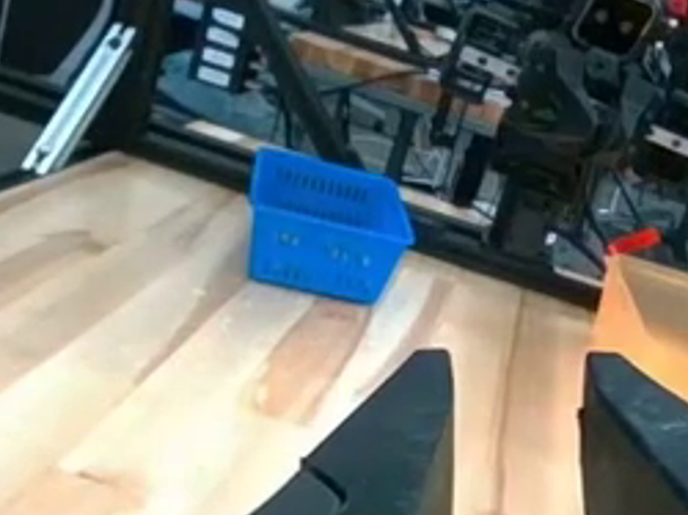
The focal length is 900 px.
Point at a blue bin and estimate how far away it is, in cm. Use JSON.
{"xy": [334, 240], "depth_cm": 59.9}
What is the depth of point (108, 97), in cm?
76.0
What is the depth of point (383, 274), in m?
0.614
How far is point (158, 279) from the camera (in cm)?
55.9
